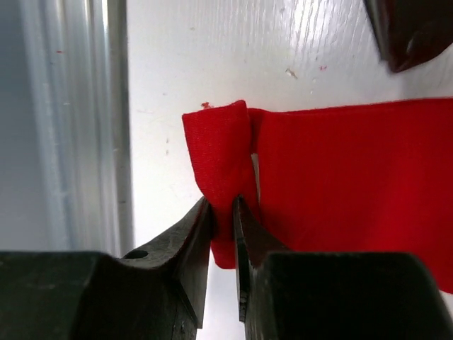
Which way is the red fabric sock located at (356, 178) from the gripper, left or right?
right
